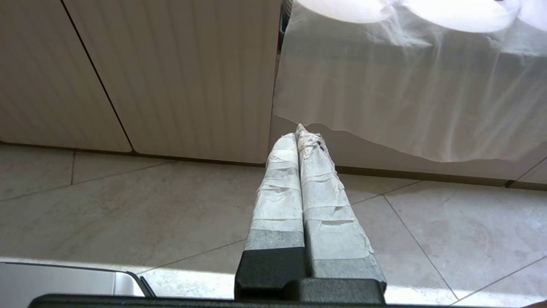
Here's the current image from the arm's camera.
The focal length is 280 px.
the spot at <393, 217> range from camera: 84 centimetres.
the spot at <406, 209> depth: 87 centimetres.
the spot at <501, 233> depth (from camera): 84 centimetres.
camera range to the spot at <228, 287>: 68 centimetres.
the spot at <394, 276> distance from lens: 73 centimetres.
